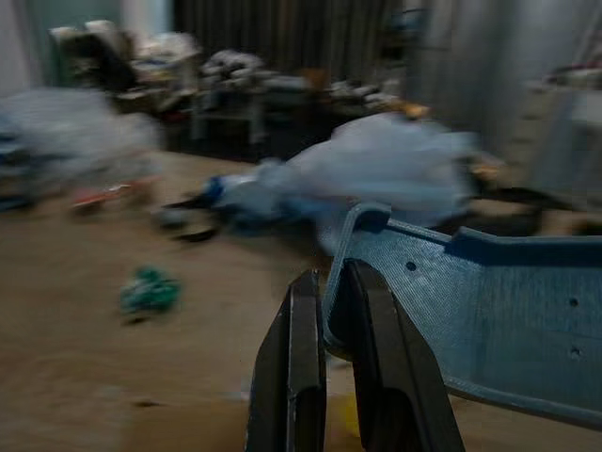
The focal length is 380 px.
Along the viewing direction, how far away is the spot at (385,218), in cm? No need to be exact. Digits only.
14

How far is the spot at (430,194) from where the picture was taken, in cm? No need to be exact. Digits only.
38

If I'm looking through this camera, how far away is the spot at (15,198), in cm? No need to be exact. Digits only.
43

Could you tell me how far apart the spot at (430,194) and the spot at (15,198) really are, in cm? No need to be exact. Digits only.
45

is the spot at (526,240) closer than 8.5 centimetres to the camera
no

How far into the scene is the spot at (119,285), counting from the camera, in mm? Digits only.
312

